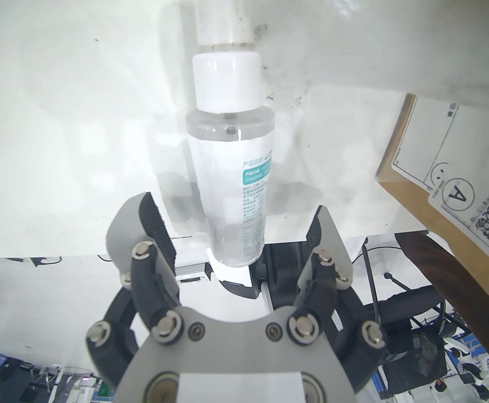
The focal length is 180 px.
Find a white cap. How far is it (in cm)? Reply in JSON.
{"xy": [228, 79], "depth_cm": 6.3}
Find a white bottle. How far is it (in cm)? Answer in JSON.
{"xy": [230, 128], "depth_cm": 7.0}
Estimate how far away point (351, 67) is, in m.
0.086
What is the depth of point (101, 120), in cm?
9.5
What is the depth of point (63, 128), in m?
0.096
